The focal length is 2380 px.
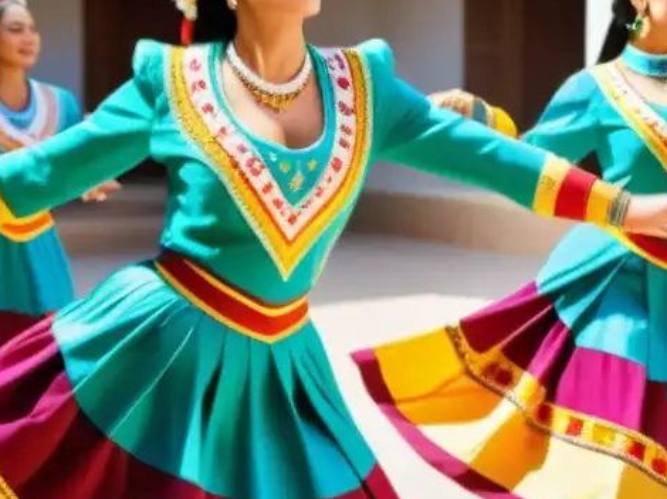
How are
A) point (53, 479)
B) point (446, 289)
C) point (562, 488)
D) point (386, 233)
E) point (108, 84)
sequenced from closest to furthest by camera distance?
point (53, 479), point (562, 488), point (446, 289), point (386, 233), point (108, 84)

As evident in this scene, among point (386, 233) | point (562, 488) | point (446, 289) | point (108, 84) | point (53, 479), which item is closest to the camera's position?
point (53, 479)

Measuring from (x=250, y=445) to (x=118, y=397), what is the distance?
0.21m

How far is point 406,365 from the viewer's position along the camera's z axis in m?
4.62

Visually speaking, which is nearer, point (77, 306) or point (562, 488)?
point (77, 306)

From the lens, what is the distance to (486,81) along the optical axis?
58.8 ft

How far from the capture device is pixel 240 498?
3394mm

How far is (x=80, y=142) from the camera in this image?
3620mm

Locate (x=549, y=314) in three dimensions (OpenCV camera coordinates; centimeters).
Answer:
(42, 12, 457)

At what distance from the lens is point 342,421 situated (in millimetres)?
3525

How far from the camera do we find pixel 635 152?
457 cm

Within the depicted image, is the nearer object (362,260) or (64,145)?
(64,145)

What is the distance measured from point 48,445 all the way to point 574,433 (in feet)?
4.16

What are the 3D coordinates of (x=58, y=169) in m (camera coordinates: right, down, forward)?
(-0.41, -0.12, 3.62)

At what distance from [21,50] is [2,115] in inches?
7.3

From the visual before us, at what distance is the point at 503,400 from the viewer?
451 cm

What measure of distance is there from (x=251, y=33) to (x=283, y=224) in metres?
0.31

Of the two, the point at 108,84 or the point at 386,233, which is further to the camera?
the point at 108,84

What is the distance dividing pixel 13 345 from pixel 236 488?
1.39 feet

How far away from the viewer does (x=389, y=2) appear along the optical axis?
18.8 meters

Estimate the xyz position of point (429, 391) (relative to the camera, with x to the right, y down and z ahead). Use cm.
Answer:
(18, 27, 459)

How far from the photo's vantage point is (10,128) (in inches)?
256

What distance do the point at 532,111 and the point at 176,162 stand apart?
14499 mm
